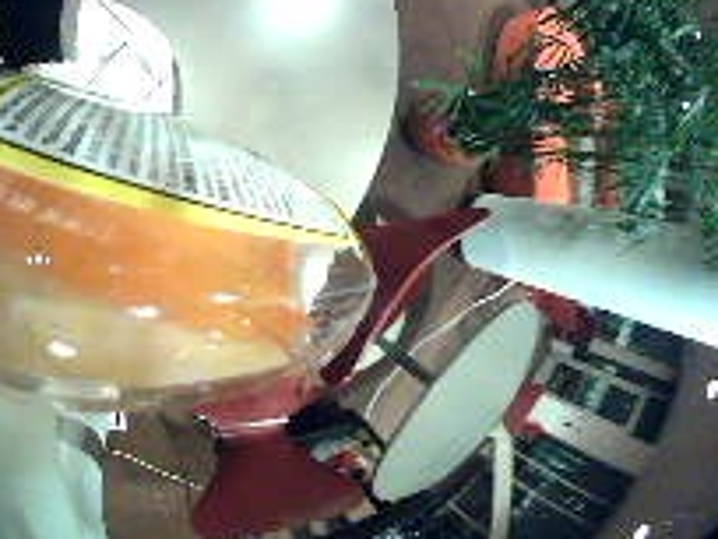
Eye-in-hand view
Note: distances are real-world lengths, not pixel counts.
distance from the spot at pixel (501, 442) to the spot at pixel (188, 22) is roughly 16ft
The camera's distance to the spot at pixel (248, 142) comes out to 1ft.
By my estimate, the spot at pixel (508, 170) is 6ft from the camera.
